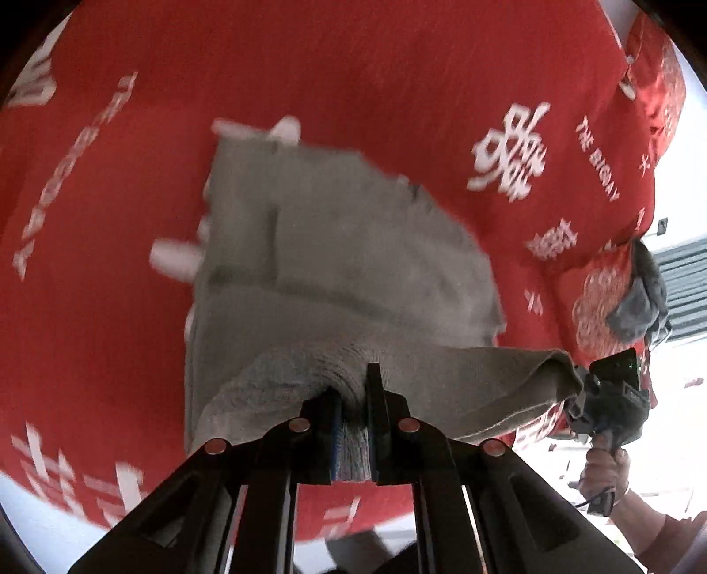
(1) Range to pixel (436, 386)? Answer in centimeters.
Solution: It's about 16.2cm away.
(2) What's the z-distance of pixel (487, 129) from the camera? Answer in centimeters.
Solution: Looks like 30.3cm.
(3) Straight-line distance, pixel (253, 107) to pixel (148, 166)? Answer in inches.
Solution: They're about 5.7in apart.
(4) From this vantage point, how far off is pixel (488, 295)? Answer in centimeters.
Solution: I'd say 42.2cm.
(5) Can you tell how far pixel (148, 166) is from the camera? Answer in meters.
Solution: Around 0.190m.
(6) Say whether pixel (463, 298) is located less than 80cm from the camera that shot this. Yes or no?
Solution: yes
